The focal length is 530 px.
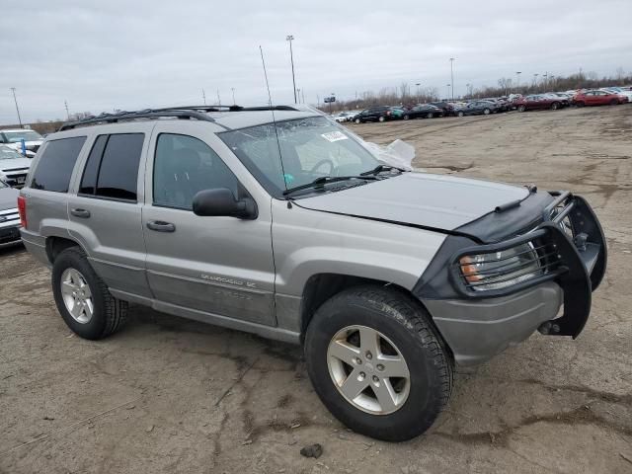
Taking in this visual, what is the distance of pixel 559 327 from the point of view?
2924 mm

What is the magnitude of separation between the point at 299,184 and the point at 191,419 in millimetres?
1654

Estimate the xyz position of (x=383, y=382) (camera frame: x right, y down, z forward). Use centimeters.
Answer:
(37, 80, 290)

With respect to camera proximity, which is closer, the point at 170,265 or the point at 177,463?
the point at 177,463

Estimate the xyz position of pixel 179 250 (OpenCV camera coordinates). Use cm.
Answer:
(-95, 9, 366)

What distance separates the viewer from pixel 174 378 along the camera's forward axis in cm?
391

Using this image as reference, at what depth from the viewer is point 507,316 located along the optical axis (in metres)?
2.64

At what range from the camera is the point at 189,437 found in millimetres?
3174

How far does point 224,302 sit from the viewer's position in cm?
353

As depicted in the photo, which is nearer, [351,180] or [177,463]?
[177,463]

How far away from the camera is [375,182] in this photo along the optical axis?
141 inches

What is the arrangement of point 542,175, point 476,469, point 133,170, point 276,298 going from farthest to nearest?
point 542,175
point 133,170
point 276,298
point 476,469

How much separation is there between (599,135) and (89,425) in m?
22.3

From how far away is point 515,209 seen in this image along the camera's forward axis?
10.1 ft

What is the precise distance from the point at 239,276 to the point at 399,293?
1073 mm

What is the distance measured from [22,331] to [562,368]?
472cm

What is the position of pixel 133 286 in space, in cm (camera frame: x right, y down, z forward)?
(-141, 39, 412)

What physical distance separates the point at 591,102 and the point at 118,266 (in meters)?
50.4

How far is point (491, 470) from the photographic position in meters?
2.72

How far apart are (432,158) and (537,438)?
1542cm

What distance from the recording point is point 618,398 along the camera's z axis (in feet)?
10.7

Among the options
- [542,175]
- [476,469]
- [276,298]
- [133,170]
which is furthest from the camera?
[542,175]

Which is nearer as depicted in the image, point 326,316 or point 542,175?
point 326,316
